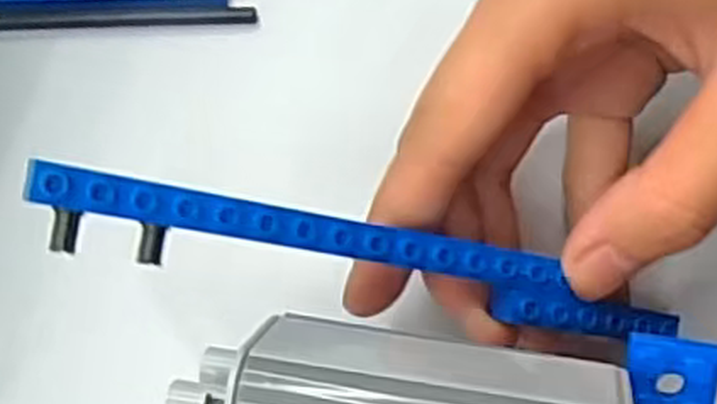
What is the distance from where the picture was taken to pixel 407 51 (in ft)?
0.867

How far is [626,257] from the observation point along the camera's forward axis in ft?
0.669

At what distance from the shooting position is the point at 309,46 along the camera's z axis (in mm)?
268

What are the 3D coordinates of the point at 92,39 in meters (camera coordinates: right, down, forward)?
(-0.073, -0.044, 0.265)

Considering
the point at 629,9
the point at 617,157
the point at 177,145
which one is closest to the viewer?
the point at 629,9

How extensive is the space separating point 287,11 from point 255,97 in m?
0.026

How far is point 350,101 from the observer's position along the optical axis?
265 mm

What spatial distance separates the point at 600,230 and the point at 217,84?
115mm

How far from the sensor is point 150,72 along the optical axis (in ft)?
0.867

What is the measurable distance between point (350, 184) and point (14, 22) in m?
0.101

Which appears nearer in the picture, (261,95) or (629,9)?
(629,9)

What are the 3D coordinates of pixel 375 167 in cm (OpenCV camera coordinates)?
(0.5, -0.9, 26.1)

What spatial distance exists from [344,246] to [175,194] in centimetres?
3.6

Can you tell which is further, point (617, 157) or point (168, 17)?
point (168, 17)

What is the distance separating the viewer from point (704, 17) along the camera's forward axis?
0.615ft

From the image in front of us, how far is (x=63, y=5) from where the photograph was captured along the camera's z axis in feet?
0.863

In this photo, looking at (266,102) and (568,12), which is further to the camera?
(266,102)

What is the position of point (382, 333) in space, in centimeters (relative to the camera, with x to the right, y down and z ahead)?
(0.4, 2.4, 17.2)

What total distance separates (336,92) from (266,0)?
3.3cm

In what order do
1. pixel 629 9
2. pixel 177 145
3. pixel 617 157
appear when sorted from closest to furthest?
pixel 629 9 → pixel 617 157 → pixel 177 145

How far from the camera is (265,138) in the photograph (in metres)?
0.265

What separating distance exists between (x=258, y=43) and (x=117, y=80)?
0.040 metres

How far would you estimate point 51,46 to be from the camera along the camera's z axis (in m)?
0.264
